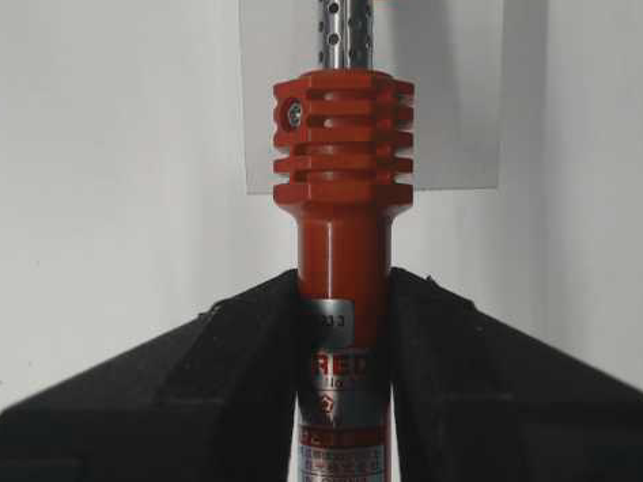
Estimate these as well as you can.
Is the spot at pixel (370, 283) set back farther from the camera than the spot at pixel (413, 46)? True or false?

false

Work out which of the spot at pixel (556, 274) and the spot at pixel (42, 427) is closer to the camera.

the spot at pixel (42, 427)

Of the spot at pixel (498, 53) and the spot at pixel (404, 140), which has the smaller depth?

the spot at pixel (404, 140)

